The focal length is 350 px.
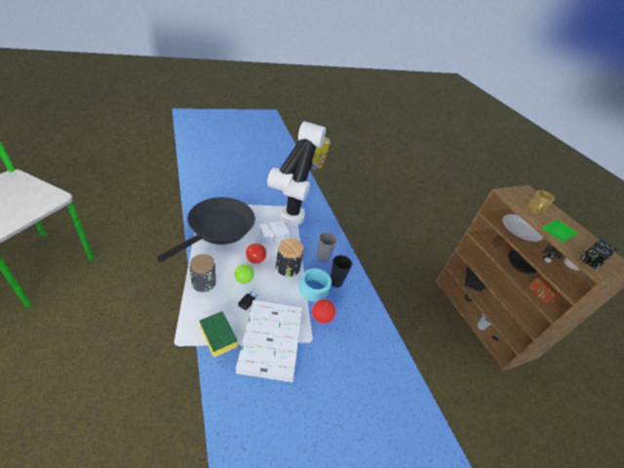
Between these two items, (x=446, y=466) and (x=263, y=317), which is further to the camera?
(x=263, y=317)

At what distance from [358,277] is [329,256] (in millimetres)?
125

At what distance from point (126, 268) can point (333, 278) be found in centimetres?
147.3

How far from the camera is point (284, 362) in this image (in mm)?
931

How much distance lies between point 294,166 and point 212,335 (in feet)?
2.107

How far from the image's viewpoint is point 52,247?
6.835 feet

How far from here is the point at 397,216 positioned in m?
2.830

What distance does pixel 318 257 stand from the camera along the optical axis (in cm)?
125.2

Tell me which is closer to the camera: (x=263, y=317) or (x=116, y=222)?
(x=263, y=317)

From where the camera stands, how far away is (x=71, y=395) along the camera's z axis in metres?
1.525

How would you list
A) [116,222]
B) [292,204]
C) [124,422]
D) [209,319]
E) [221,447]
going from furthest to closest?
1. [116,222]
2. [124,422]
3. [292,204]
4. [209,319]
5. [221,447]

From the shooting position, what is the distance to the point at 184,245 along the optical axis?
1.136 m

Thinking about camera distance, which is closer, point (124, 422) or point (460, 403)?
point (124, 422)

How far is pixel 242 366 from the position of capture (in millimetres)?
906

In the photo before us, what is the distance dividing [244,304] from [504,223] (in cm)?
151.6

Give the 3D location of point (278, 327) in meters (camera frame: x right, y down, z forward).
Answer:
(-0.097, 0.267, 1.005)

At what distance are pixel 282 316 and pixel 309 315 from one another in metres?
0.094

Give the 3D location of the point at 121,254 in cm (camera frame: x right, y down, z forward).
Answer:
(-115.4, 12.7, 212.1)

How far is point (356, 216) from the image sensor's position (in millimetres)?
2747

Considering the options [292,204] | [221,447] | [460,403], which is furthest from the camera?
[460,403]

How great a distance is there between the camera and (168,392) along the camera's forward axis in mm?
1595

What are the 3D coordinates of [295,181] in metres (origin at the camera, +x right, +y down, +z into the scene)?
(-0.058, -0.189, 1.273)

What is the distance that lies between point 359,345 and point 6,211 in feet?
5.656
